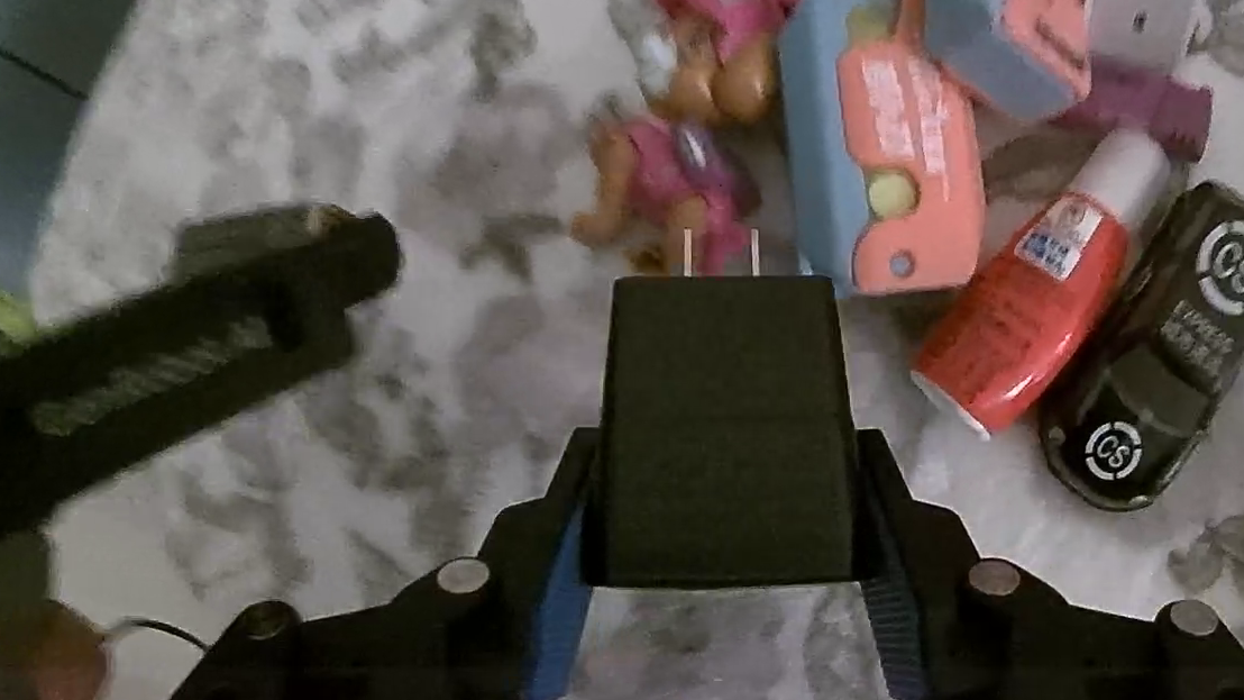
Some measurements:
grip width for the black plug adapter at (728, 437) = 0.038 m.
